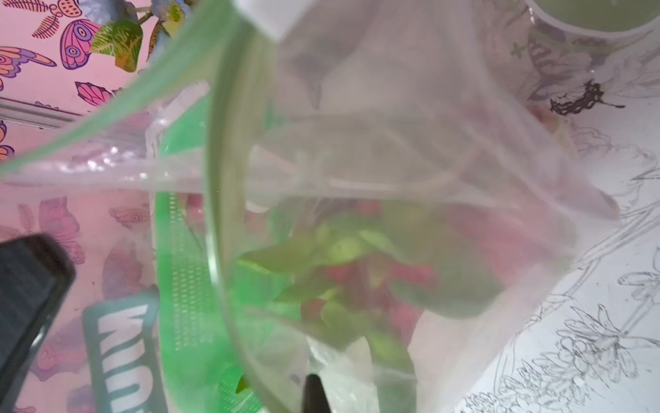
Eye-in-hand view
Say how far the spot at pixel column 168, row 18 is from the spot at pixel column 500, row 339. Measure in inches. 14.9 in.
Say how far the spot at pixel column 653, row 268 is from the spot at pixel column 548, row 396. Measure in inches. 4.4 in.
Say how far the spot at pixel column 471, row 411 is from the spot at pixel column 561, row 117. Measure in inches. 9.3 in.
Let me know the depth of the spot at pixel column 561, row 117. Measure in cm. 26.4 cm.
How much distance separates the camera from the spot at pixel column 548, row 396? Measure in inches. 10.2 in.
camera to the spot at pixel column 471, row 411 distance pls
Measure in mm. 291 mm.
